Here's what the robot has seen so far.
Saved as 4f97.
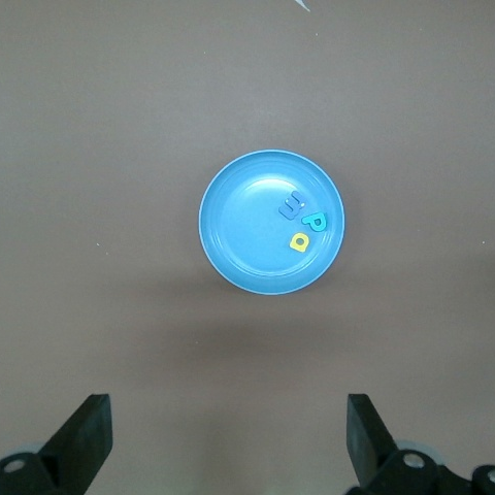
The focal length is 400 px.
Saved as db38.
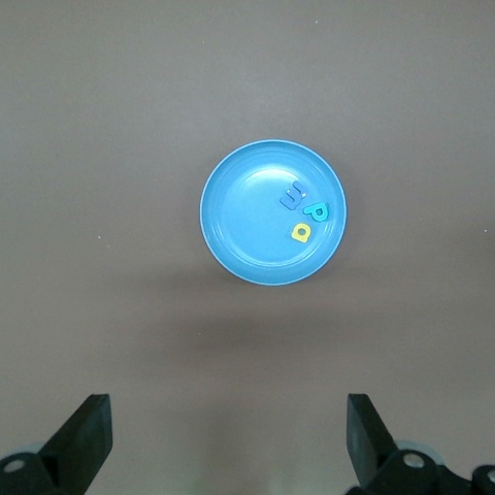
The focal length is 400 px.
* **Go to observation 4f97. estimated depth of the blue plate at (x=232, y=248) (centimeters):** 56.2
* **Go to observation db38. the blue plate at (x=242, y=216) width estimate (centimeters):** 19.7
